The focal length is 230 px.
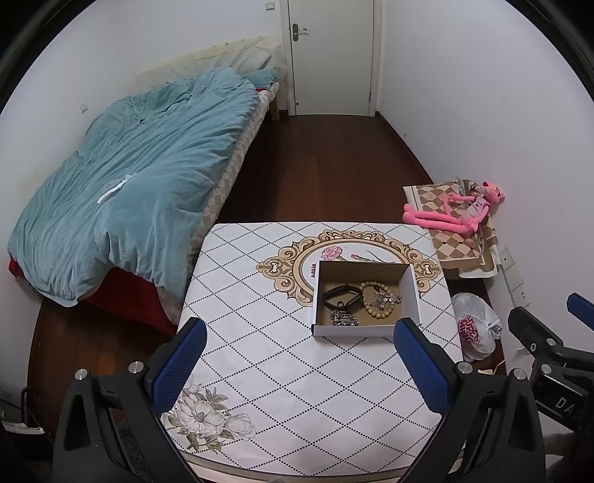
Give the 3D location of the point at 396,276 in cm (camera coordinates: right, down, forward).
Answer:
(19.2, 4.6, 42.0)

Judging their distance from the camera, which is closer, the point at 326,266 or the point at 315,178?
the point at 326,266

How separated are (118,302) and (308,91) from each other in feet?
7.63

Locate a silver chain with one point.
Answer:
[343, 318]

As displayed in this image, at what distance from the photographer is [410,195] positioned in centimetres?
96.5

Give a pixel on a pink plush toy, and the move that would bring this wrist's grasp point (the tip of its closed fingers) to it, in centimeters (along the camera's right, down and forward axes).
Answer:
[457,214], offset (72.5, -21.0, 72.0)

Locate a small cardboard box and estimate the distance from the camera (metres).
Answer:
(411,294), 0.368 metres

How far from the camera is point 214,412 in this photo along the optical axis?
11.97 inches

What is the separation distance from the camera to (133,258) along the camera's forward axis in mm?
384

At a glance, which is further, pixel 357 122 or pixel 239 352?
pixel 357 122

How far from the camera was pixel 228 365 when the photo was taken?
35.9 cm

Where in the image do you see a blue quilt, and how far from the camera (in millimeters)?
(130, 201), 399 millimeters

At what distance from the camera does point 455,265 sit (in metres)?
0.72

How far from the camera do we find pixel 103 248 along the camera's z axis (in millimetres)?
358

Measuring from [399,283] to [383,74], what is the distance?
2220 mm

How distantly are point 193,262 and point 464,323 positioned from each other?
2.956ft

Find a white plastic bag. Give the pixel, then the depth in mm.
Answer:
[475,327], 592 mm

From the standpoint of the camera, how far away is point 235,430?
0.29 metres

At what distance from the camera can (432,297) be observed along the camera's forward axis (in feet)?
1.36

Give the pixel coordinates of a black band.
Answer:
(342, 296)

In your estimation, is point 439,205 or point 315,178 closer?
point 439,205

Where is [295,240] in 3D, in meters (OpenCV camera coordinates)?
(-0.007, -0.028, 0.522)

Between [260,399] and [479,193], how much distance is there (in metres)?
1.08
